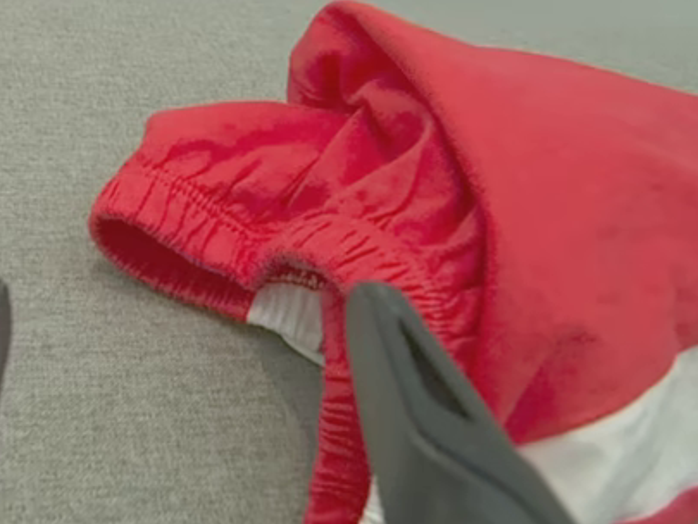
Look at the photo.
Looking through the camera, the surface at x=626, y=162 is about 209 millimeters away.
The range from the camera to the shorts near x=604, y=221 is 195 millimeters.
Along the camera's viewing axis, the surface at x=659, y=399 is 187 millimeters out.
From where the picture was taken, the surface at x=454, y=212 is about 194 millimeters away.
